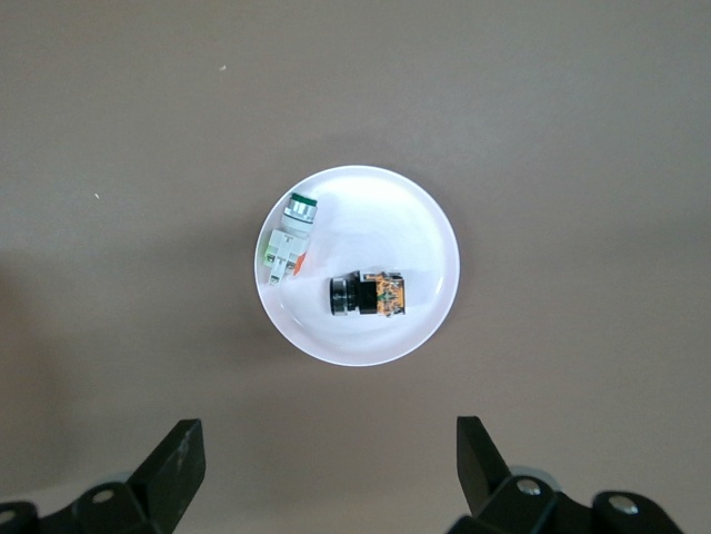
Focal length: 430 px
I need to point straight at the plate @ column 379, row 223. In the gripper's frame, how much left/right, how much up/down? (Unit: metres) Right by 0.033 meters and up by 0.074 meters
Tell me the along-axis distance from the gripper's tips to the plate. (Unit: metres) 0.240 meters
